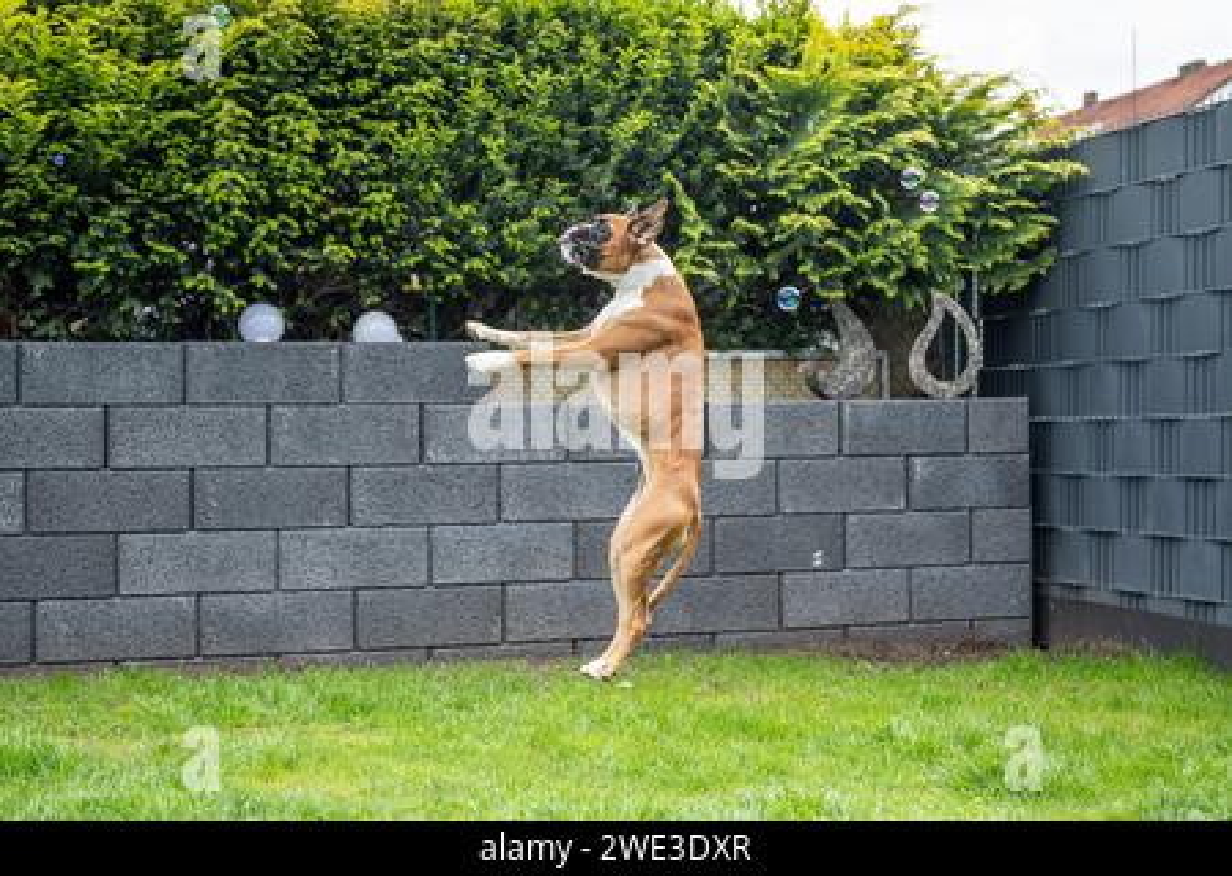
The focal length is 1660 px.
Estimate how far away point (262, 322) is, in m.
7.727
